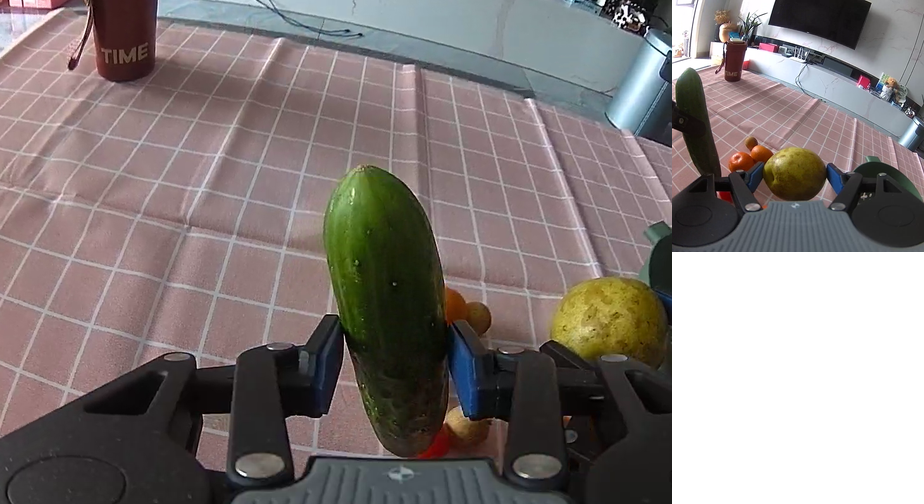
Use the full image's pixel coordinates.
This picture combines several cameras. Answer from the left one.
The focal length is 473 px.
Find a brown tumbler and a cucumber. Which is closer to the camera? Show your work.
Brown tumbler: at (124, 3), depth ≈ 36.7 cm
Cucumber: at (389, 300), depth ≈ 11.8 cm
Compare the depths: 11.8 < 36.7
Closer to the camera: cucumber
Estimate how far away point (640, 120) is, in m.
1.56
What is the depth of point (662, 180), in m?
0.58
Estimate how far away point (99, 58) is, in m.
0.40
